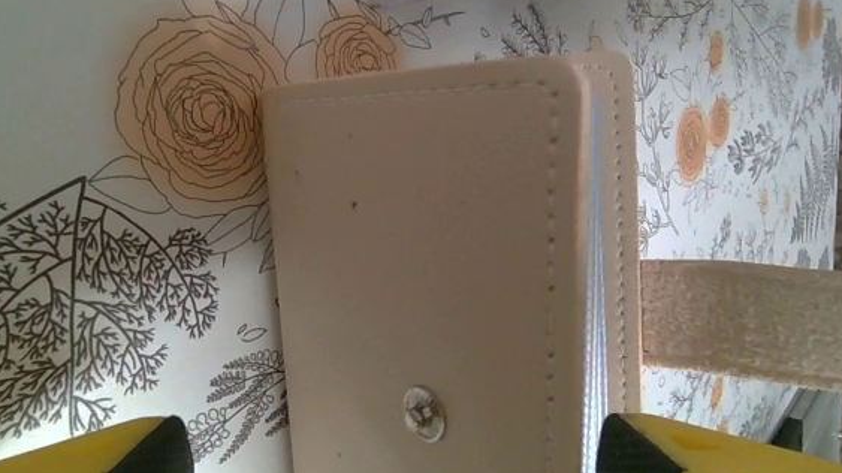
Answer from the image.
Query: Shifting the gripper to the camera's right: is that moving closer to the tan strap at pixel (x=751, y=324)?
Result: yes
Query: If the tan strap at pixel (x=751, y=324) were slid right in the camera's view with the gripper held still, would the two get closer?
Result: no
